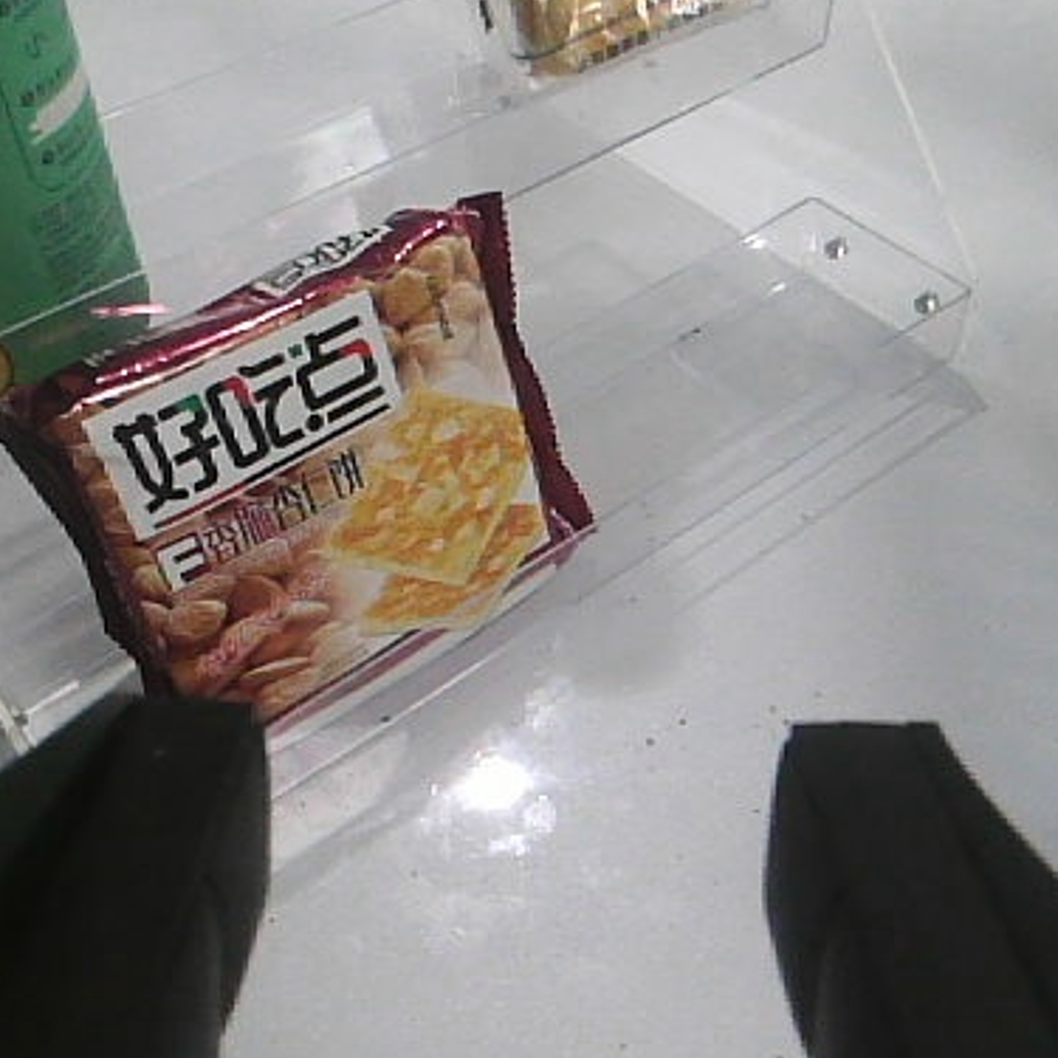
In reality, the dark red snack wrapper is 13.5 cm wide.
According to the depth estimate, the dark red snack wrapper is 35.7 cm from the camera.
